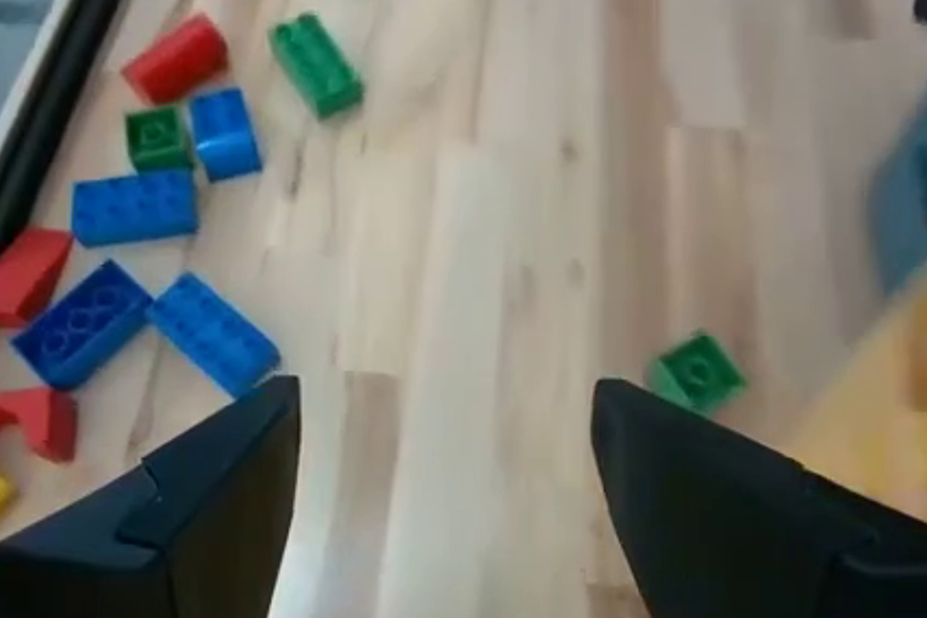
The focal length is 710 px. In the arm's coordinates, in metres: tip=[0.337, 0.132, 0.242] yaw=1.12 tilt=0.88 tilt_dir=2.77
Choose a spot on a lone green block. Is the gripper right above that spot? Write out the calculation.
Lone green block: pixel (695, 371)
Where the gripper would land: (463, 587)
Offset right in the image ≈ 0.114 m
Offset up in the image ≈ 0.091 m
Image right, in the arm's axes = (cos(yaw), sin(yaw)) = (cos(1.12), sin(1.12)) = (0.436, 0.900)
Image up, in the arm's axes = (-sin(yaw), cos(yaw)) = (-0.900, 0.436)
Move = offset right × image right + offset up × image up = 0.114 × (0.436, 0.900) + 0.091 × (-0.900, 0.436) = (-0.032, 0.142) m
New position = tip + move = (0.337, 0.132) + (-0.032, 0.142) = (0.305, 0.274) m
Length of the move = √((-0.032)² + 0.142²) = 0.146 m
Lined up (within 0.02 m)? 0.146 ≥ 0.02, so no
